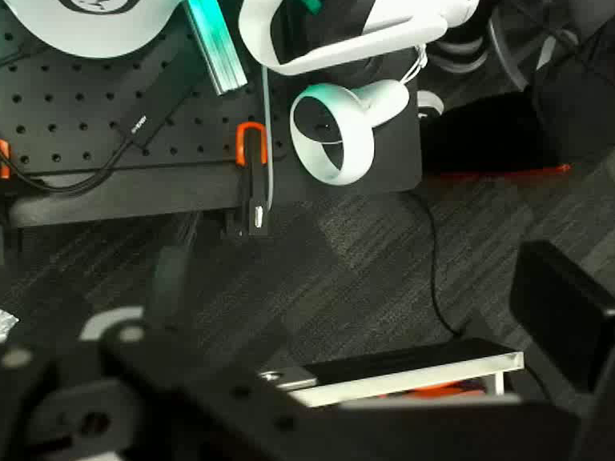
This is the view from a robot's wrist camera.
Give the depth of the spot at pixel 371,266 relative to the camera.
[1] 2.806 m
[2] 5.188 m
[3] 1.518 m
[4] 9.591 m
[3]
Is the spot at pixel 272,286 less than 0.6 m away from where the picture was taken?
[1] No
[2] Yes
[1]
